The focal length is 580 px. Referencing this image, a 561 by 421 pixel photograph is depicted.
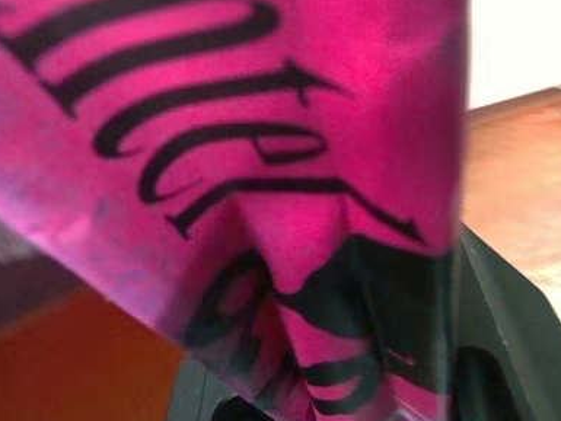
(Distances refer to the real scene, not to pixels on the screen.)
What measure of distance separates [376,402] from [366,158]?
1.17 inches

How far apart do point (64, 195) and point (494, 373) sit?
52 mm

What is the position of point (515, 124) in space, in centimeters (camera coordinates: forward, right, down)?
(24.5, 10.2, -3.7)

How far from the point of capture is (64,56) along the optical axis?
5.3 cm

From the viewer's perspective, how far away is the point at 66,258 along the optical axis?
66mm

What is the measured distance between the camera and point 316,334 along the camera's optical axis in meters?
0.064

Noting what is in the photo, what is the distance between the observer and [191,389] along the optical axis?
0.075 meters

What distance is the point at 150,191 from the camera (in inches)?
2.45

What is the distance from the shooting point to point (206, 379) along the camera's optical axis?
0.076 m

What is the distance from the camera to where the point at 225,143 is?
61 mm

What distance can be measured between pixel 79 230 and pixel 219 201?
0.016m

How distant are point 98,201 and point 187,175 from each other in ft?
0.033

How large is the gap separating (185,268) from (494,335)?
3.7cm

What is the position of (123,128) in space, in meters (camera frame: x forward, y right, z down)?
(0.058, -0.016, -0.008)

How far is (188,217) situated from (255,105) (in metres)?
0.015

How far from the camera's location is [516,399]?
0.063 m

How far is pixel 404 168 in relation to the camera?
0.060 m

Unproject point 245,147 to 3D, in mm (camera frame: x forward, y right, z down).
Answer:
(61, -4, -7)
